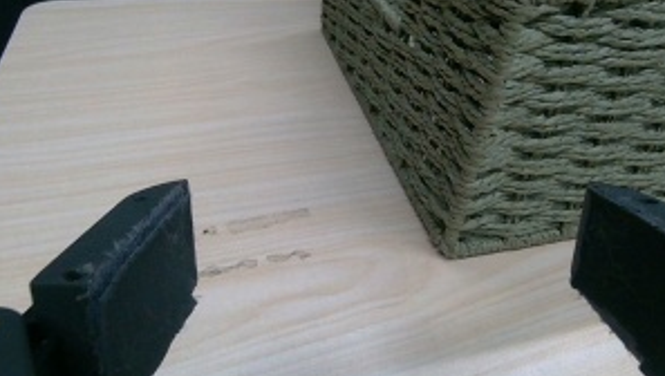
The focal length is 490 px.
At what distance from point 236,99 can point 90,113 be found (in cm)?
8.9

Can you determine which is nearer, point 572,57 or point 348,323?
point 572,57

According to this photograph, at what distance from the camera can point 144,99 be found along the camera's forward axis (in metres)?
0.315

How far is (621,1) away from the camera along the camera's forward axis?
0.528 ft

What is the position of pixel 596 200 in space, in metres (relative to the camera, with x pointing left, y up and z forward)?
(-0.050, -0.002, 0.090)

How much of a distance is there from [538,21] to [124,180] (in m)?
0.211

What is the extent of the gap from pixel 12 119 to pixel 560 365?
0.321 metres

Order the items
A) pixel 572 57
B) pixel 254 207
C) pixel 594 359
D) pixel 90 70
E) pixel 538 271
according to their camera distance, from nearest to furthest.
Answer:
pixel 572 57 < pixel 594 359 < pixel 538 271 < pixel 254 207 < pixel 90 70

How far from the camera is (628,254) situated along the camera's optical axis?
84 mm

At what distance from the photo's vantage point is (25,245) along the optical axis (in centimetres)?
22.4

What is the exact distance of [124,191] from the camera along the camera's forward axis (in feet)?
0.829

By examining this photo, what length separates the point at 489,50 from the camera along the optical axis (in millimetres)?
170

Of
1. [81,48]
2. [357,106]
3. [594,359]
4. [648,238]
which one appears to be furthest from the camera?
[81,48]

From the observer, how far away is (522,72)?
0.171 meters

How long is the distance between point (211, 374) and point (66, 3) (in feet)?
1.233

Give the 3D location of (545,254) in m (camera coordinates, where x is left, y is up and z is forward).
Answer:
(-0.102, -0.032, 0.231)

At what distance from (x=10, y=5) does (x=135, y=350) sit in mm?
1185

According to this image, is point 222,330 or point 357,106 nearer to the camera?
point 222,330

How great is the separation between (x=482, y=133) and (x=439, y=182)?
0.133ft

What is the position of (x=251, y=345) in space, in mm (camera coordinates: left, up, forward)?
(31, -62, 192)

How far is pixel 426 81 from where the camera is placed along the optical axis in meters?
0.219

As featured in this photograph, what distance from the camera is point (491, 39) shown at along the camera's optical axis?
0.550ft

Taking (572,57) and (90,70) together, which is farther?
(90,70)
